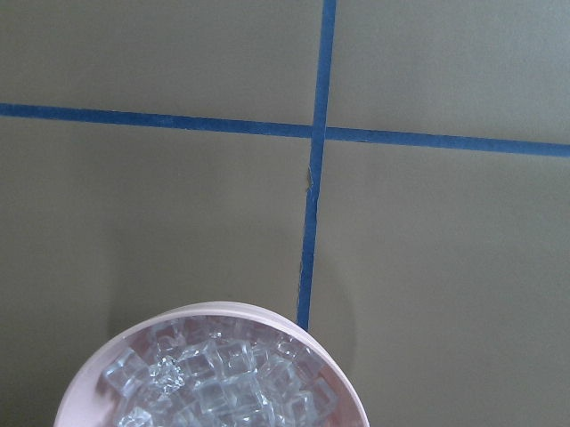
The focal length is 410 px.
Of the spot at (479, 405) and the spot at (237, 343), the spot at (237, 343) is higher.
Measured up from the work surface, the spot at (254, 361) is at 0.063 m.
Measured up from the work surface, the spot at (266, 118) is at 0.000 m.
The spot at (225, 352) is 0.061 m above the work surface.
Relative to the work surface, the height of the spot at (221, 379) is 0.063 m.
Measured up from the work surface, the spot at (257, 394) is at 0.065 m.
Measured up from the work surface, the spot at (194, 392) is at 0.061 m.
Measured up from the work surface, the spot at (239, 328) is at 0.062 m.
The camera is 0.336 m above the work surface.
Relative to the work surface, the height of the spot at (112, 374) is 0.062 m.
